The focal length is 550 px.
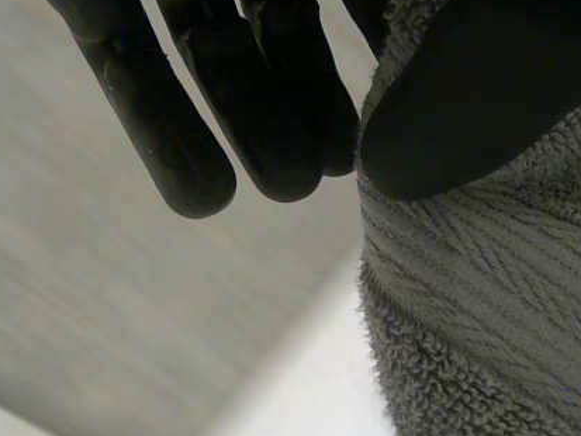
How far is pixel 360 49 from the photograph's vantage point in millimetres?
576

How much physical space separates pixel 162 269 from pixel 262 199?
12.3 centimetres

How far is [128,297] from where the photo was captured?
571 millimetres

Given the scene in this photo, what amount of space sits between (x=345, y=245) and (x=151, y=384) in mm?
250

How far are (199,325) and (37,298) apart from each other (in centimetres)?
15.5

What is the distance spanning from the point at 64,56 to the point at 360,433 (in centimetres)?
42.1

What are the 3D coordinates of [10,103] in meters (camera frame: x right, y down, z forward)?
(-0.250, -0.103, 0.519)

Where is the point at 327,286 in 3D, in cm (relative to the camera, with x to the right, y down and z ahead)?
(4.1, 7.5, 61.3)

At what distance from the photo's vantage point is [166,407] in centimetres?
59.9

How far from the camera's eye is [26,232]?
541mm

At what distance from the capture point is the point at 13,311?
0.551m

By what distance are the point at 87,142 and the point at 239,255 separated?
0.182 metres

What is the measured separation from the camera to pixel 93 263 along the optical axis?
559 millimetres

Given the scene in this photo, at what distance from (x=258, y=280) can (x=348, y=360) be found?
0.132m

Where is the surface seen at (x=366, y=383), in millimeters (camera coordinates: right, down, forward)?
(67, 144, 480)

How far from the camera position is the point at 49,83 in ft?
1.714

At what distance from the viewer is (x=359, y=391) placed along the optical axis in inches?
18.91

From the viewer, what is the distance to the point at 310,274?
1.991 ft
